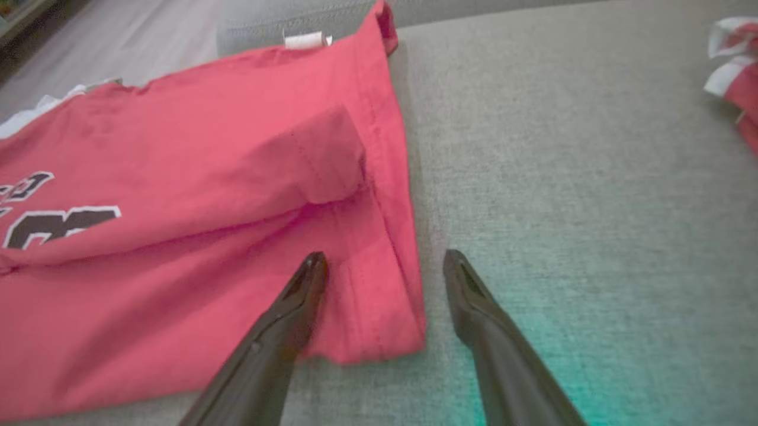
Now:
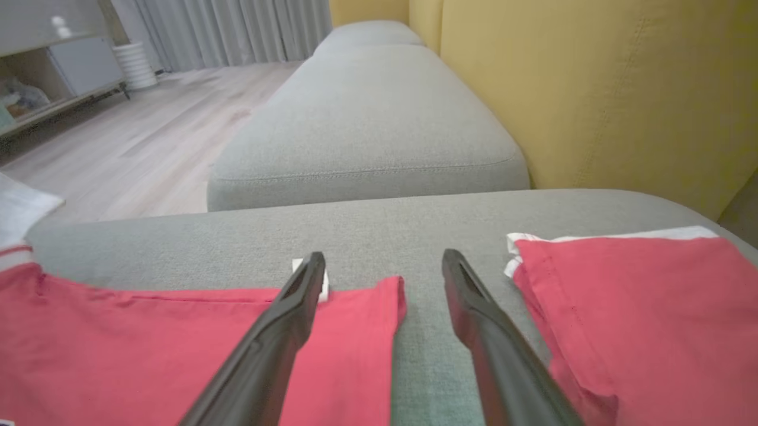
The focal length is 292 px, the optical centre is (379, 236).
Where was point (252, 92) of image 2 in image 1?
out of view
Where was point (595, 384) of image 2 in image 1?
out of view
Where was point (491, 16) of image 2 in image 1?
out of view
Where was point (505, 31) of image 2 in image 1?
out of view
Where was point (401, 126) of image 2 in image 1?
out of view
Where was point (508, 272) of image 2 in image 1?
[714, 86]
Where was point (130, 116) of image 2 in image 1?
out of view
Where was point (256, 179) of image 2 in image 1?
[273, 23]
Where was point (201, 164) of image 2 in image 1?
[208, 43]
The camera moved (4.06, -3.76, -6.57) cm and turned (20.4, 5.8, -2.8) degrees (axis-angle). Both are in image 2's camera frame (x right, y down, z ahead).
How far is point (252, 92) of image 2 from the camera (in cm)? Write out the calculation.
In image 1: out of view, so can't triangulate
Depth ≈ 216.0 cm
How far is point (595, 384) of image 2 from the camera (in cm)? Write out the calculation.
In image 1: out of view, so can't triangulate
Depth ≈ 12.5 cm
